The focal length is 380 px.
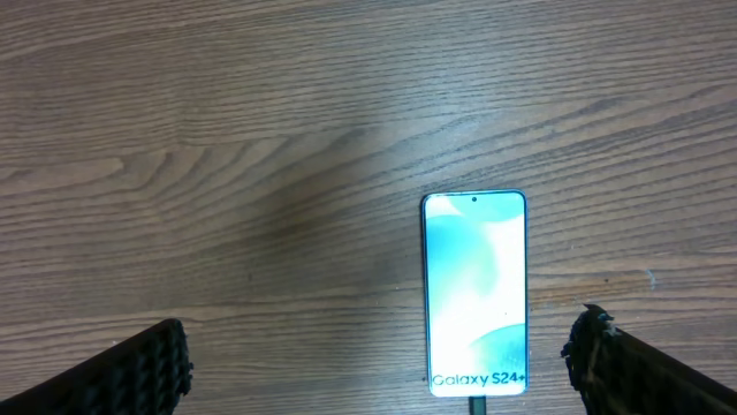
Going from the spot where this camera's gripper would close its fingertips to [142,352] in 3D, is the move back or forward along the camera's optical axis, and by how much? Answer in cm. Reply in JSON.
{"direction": "back", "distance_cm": 1.9}

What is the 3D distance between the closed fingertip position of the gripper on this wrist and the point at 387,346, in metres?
0.212

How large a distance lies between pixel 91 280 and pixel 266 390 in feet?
0.541

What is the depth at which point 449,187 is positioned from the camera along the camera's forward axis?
27.9cm

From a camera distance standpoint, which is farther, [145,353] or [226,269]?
[226,269]

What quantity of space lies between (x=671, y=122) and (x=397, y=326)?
252 millimetres

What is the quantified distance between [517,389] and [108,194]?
34.9 cm

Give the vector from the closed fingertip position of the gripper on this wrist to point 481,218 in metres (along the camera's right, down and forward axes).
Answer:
(0.082, -0.026, 0.176)

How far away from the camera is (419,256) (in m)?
0.285

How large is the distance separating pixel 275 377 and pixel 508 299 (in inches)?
7.58

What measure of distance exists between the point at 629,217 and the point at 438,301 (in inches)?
6.14

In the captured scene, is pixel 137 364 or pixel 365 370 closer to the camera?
pixel 137 364

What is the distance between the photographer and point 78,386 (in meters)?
0.061

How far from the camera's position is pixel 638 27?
10.32 inches

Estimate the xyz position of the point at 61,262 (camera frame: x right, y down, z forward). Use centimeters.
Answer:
(-24.5, 4.3, 29.5)

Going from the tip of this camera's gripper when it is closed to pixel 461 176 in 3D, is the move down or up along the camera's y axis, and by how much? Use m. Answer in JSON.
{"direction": "up", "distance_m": 0.057}

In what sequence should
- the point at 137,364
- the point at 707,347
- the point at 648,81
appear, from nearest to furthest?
the point at 137,364 → the point at 648,81 → the point at 707,347

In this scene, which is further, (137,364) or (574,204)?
(574,204)

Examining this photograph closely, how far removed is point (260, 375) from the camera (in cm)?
30.0

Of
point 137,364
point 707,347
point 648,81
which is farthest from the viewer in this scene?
point 707,347

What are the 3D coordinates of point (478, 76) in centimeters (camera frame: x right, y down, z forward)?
(7.9, -9.5, 26.9)

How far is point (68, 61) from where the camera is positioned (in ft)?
0.911

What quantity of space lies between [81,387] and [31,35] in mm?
336

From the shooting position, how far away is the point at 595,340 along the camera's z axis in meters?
0.084

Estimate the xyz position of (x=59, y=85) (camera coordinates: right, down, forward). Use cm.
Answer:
(-23.4, -9.3, 28.0)

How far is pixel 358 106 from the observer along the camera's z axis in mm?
274

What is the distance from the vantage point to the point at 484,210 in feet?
0.887
